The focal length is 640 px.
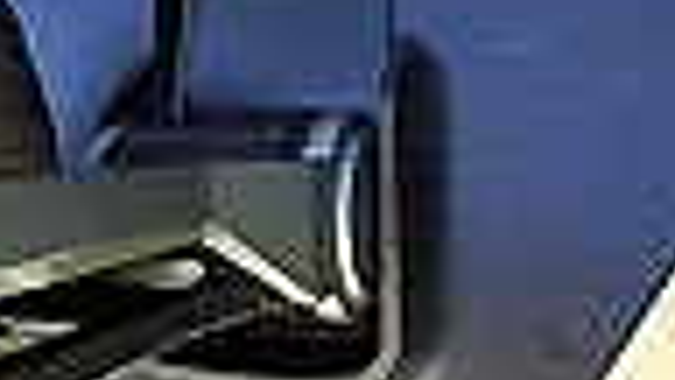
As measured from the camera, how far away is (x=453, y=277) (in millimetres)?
395

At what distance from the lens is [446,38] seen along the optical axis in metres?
0.400

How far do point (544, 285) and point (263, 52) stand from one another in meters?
0.252

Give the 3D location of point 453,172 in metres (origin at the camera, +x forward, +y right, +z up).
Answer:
(0.395, 0.073, 0.011)

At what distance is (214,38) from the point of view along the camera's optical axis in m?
0.477

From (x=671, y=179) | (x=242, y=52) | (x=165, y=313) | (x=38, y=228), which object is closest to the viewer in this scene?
(x=38, y=228)

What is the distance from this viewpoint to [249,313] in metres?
0.310

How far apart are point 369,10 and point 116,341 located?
274 mm

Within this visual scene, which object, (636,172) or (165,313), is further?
(636,172)

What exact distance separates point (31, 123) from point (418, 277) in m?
0.233

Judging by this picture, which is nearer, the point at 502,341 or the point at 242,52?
the point at 502,341

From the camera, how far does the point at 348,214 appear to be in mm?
342

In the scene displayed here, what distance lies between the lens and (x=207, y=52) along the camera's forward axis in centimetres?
48.0

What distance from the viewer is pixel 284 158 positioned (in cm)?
34.8

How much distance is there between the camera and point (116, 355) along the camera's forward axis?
237 mm

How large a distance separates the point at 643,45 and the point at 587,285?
0.485ft

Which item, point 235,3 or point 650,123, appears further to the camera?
point 235,3

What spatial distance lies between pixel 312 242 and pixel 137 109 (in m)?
0.239

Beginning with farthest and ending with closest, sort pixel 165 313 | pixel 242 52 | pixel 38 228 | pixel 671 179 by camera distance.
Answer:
pixel 242 52
pixel 671 179
pixel 165 313
pixel 38 228

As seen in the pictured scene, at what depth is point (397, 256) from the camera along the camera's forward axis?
380mm

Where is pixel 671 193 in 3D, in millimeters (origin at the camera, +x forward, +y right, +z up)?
(359, 196, -2)

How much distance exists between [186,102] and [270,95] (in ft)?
0.234

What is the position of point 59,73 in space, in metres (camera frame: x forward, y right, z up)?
(0.523, -0.220, 0.093)
